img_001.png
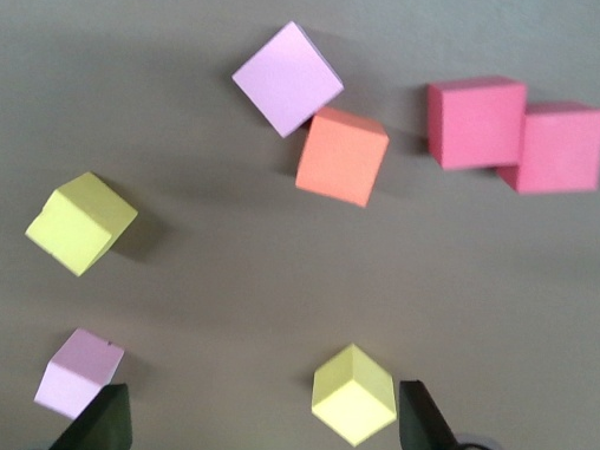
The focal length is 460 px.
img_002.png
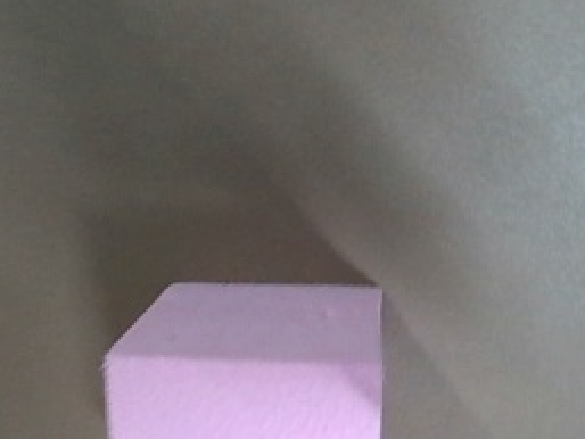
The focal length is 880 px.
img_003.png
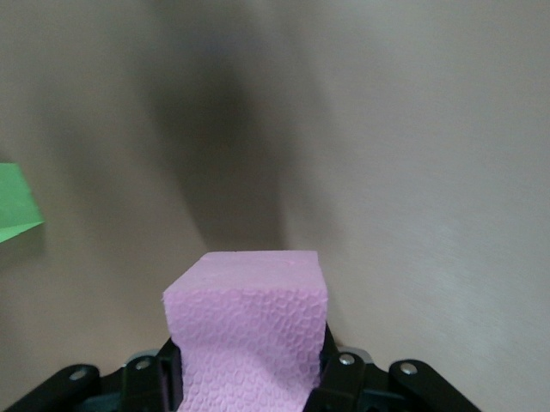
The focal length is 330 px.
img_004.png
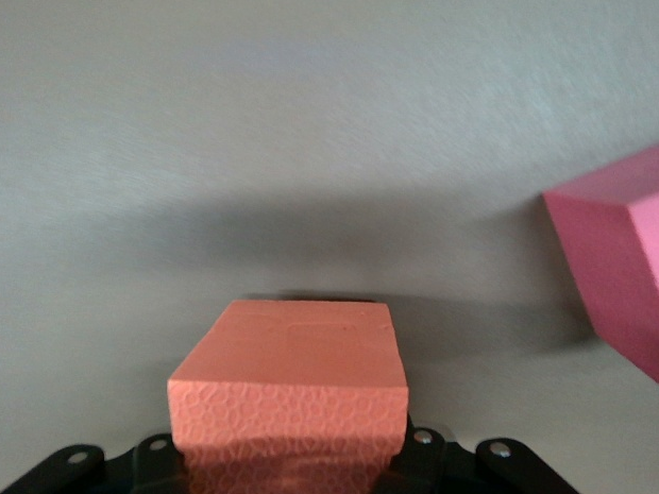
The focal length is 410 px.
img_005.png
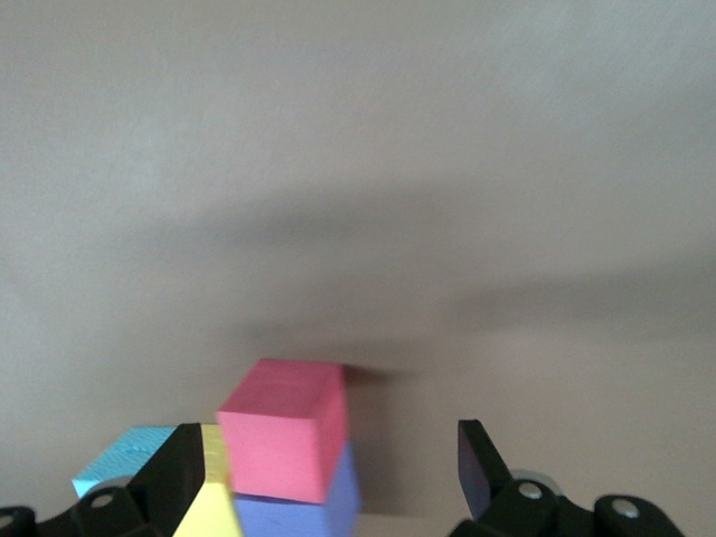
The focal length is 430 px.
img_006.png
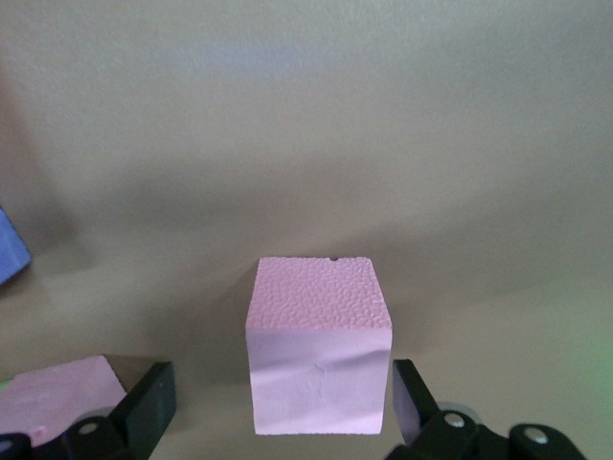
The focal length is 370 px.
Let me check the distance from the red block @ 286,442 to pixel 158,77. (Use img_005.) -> 22.6 centimeters.
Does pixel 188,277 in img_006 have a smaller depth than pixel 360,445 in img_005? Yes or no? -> Yes.
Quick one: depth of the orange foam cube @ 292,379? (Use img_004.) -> 9.8 centimeters.
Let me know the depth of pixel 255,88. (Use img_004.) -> 15.9 centimeters.
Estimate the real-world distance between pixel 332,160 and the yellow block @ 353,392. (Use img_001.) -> 23.7 centimeters.
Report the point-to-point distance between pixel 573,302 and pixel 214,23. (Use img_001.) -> 43.0 centimeters.
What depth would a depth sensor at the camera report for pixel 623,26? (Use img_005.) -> 19.7 centimeters.
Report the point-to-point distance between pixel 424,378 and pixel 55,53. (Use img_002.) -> 13.7 centimeters.
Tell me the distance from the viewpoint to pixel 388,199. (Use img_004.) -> 15.8 centimeters.
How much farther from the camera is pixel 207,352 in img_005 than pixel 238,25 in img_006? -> 15.7 centimeters.
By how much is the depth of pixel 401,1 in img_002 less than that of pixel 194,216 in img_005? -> 5.2 centimeters.
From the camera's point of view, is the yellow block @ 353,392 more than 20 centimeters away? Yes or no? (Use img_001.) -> Yes.
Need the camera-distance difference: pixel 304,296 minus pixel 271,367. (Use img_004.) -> 6.7 centimeters.
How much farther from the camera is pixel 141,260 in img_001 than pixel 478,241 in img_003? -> 24.6 centimeters.
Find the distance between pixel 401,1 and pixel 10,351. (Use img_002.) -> 15.2 centimeters.
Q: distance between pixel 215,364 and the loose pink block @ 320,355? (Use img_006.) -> 10.7 centimeters.
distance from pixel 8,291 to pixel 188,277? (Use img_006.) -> 10.5 centimeters.
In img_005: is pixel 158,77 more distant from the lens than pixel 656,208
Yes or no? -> Yes.
